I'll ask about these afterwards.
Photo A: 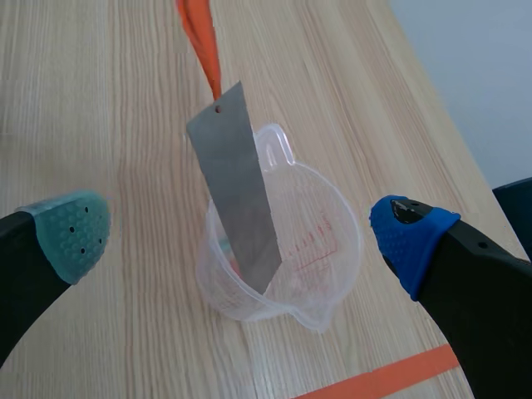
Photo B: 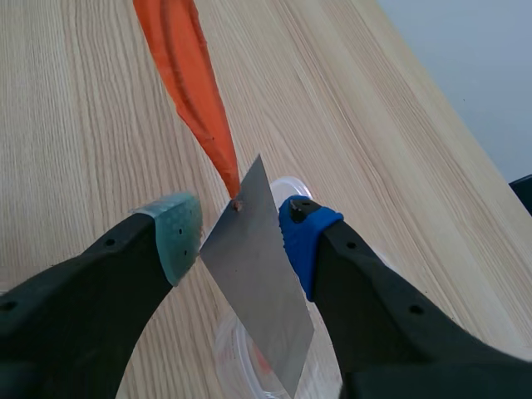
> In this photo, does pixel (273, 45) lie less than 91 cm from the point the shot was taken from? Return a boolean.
true
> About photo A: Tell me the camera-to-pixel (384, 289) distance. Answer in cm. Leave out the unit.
29.6
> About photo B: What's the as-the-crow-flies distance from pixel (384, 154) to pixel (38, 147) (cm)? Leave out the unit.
30.7
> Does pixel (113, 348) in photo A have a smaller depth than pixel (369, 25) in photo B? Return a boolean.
true
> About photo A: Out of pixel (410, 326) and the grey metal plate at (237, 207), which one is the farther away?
pixel (410, 326)
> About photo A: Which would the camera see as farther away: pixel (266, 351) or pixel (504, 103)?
pixel (504, 103)
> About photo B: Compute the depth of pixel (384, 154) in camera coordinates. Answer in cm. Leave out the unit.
34.7
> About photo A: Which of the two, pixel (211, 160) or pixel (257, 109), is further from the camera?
pixel (257, 109)
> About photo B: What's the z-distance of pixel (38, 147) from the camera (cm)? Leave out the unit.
21.4
